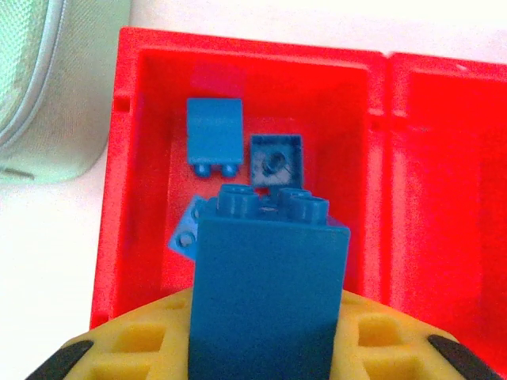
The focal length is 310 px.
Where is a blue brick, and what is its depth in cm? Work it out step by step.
Location: (270, 264)
Edges: (195, 280), (341, 292)
Apparent size = sqrt((341 - 195)**2 + (292 - 280)**2) = 146 px
Real size ~ 3.0 cm
Distance from the camera = focal length * real size / apparent size = 310 * 3.0 / 146 = 6.4 cm
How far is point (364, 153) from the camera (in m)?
0.138
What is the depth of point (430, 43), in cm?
22.8
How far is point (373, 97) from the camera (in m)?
0.138
